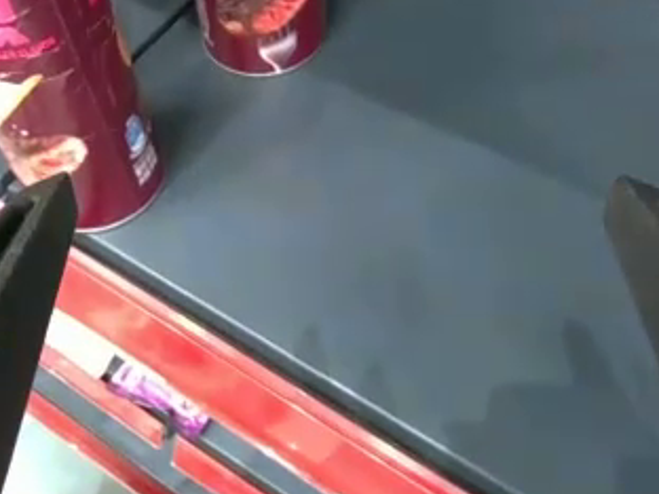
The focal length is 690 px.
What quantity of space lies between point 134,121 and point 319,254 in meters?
0.095

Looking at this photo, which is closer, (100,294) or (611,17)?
(100,294)

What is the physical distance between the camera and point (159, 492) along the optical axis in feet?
3.380

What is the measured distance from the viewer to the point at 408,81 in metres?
0.351

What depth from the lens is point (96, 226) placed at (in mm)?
300

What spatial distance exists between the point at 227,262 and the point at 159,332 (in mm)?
41

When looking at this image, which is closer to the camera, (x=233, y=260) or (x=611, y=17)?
(x=233, y=260)

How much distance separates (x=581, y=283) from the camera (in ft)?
0.960

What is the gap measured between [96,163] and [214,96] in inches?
3.98

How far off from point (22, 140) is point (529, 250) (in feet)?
0.678

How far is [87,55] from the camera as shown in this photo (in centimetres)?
22.6

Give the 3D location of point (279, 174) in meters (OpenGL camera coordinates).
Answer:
(-0.023, 0.034, -0.322)

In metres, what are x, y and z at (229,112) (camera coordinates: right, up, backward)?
(-0.050, 0.067, -0.342)

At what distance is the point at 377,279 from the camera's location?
29.3 cm

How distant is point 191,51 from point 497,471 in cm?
25.3

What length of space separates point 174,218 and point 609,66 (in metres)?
0.229

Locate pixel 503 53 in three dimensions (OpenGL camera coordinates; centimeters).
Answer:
(8.9, 10.0, -36.1)

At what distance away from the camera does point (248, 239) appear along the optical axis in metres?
0.304

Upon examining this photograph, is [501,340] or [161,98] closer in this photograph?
[501,340]

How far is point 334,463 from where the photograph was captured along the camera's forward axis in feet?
0.871

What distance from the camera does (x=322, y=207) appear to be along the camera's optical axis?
313mm
